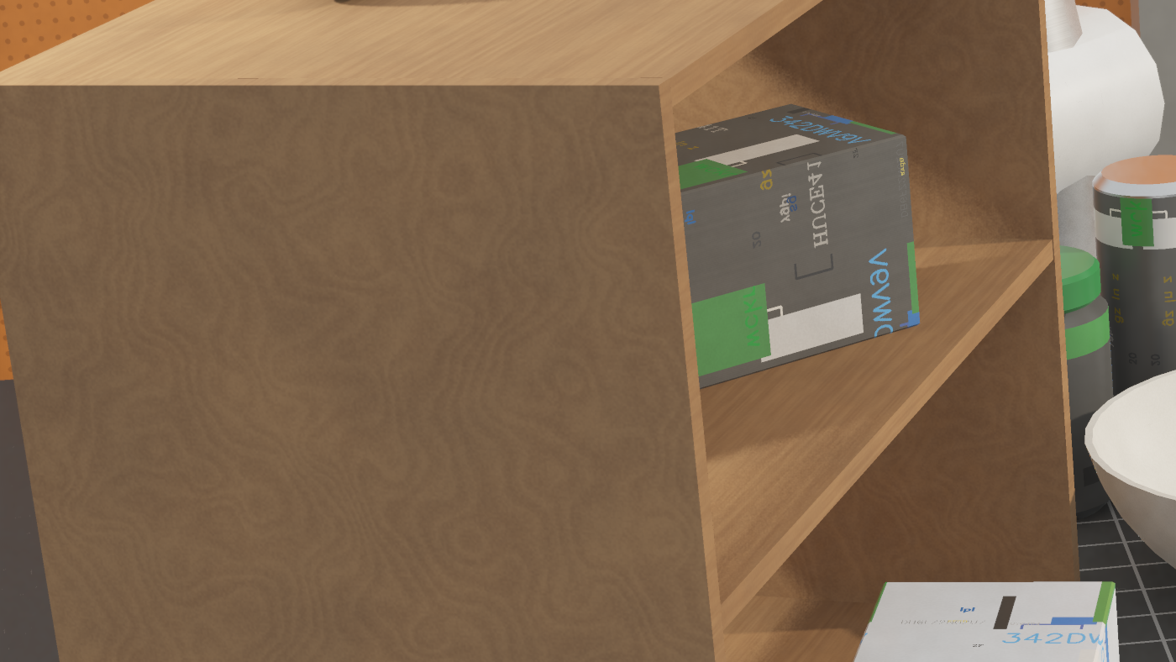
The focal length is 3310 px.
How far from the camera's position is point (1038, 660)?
957 mm

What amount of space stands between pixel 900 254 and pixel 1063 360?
136mm

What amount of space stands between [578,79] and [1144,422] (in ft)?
1.725

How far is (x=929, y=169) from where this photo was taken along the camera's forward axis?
1240mm

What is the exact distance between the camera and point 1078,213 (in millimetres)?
1553

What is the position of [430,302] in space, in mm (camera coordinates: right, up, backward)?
(-44, 8, -923)

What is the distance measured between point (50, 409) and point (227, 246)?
0.282ft

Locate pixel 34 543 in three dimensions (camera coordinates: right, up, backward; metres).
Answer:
(-0.599, -0.230, -3.582)

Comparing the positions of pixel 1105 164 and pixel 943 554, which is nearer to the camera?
pixel 943 554

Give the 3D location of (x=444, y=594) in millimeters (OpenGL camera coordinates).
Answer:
(-41, -76, -953)

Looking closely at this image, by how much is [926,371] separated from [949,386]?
16.6 centimetres

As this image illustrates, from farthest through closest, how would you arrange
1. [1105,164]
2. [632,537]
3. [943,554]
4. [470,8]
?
1. [1105,164]
2. [943,554]
3. [470,8]
4. [632,537]

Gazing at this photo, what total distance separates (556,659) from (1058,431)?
0.365 m

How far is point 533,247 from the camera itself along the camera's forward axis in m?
0.905

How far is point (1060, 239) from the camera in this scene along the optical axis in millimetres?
1552

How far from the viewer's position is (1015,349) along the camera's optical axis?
1250 millimetres

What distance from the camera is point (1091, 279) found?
136.6cm

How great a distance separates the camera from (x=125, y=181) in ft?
3.117

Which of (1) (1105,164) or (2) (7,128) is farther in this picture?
(1) (1105,164)

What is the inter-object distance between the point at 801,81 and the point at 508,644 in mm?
366

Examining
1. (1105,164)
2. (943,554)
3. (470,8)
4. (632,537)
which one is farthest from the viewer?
(1105,164)

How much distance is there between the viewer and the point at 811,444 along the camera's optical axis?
1.045 metres
